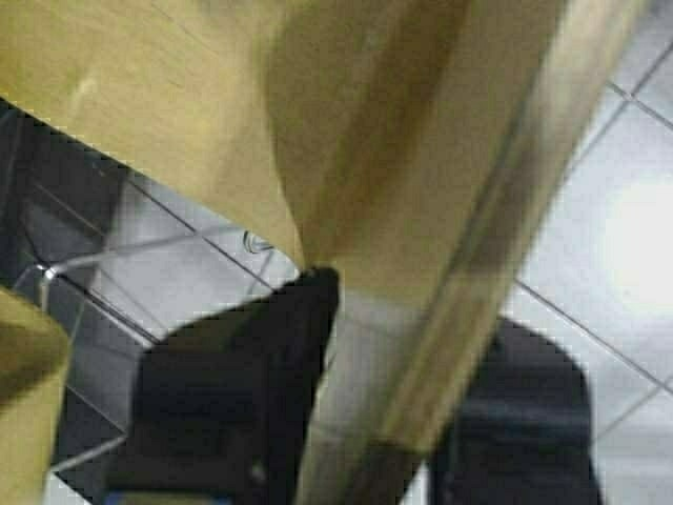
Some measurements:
(1) Please identify which of point (654, 466) and point (600, 165) is nearest the camera. Reply in plain English.
Solution: Point (600, 165) is nearer the lens.
(2) Report the point-to-point distance between point (654, 466) and point (579, 314). Reply in plain English.
Solution: I get 245 mm.
(3) camera to point (579, 314) distance pls
Reply in plain English.
Solution: 847 mm, roughly.
(4) Which is nearer in depth, point (191, 273) or point (546, 277)? Reply in plain English.
Solution: Closer: point (546, 277)
(5) Quick one: point (256, 273) or point (129, 354), which is farther out from the camera? Reply in plain English.
Solution: Point (129, 354) lies farther out.
